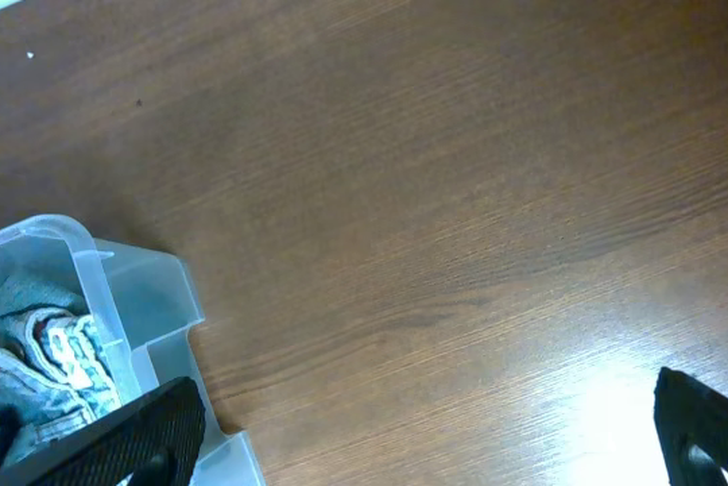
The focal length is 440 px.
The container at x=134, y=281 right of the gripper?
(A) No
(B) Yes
(A)
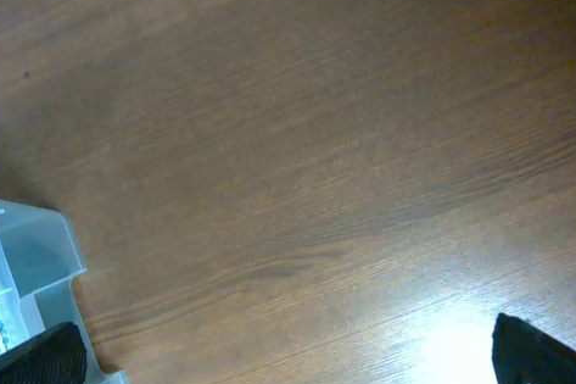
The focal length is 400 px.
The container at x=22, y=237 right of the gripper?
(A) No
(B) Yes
(A)
